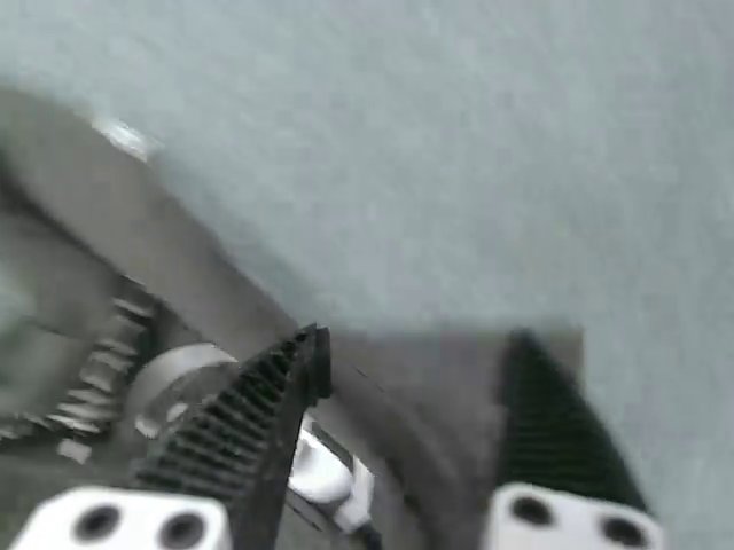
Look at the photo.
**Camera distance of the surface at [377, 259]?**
about 0.231 m

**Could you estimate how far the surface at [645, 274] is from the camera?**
about 0.242 m

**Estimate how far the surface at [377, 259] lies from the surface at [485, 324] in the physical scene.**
about 0.058 m

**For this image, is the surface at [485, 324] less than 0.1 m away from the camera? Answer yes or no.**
no

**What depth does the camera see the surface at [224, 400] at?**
about 0.101 m

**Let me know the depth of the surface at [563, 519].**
about 0.072 m

